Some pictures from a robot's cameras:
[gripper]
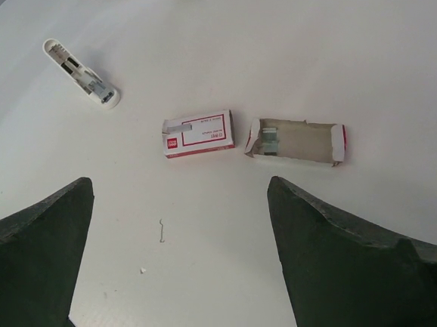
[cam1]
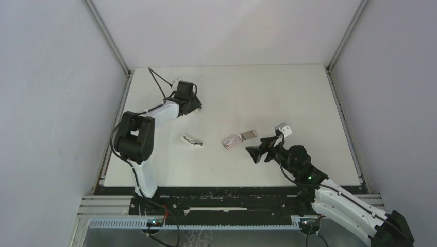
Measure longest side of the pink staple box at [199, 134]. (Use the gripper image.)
about 6.9 cm

